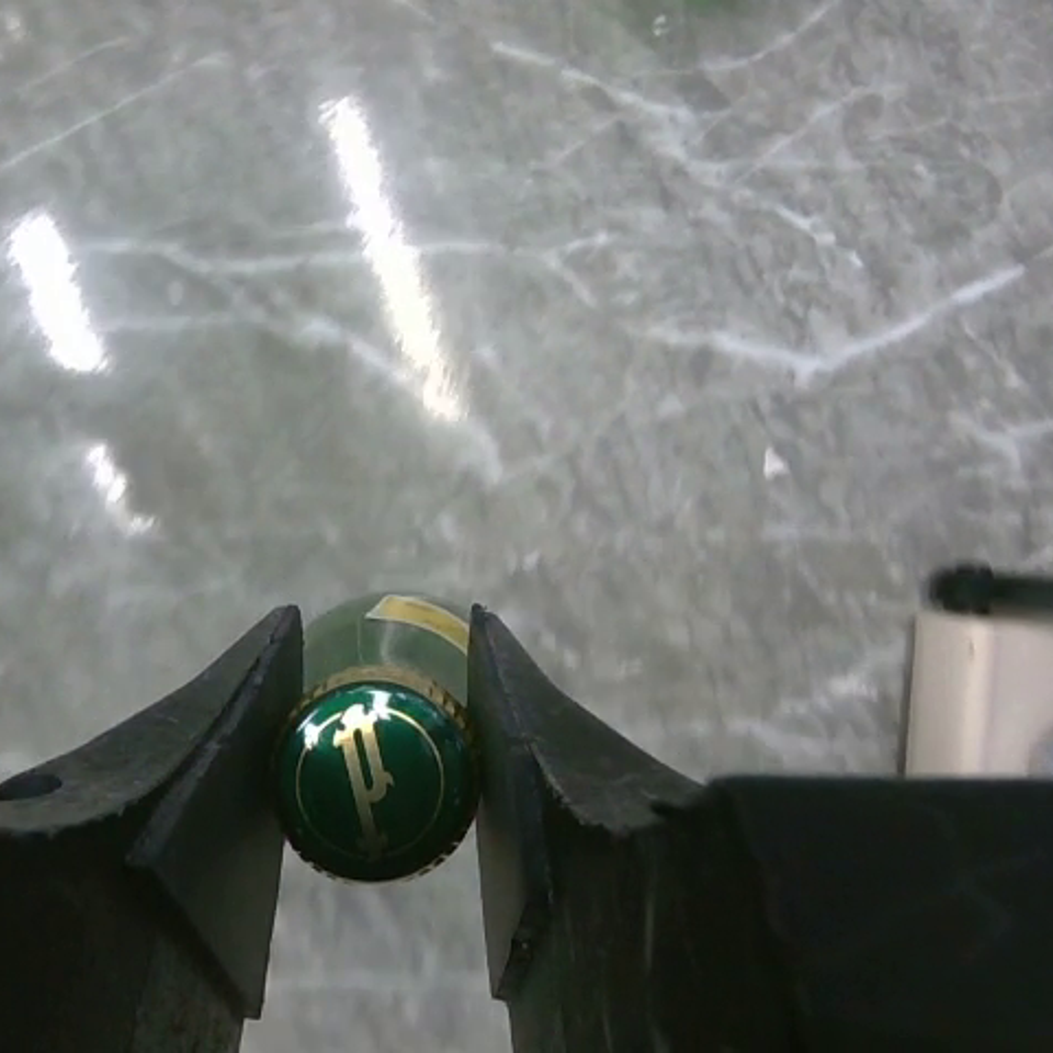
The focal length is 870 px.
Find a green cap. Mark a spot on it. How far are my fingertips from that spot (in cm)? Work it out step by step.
Where the fingertips would meet: pixel (382, 629), depth ≈ 14.9 cm
Green cap: pixel (376, 757), depth ≈ 10.9 cm
Ahead = object depth − fingertip depth = 10.9 − 14.9 = -4.0 cm
Right of the fingertips ≈ 0.1 cm
Down from the fingertips ≈ 1.1 cm
Total distance = √(ahead² + right² + down²) = √((-4.0)² + 0.1² + 1.1²) = 4.1 cm
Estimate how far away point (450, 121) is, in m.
0.333
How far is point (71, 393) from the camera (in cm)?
33.1
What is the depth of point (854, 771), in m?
0.343
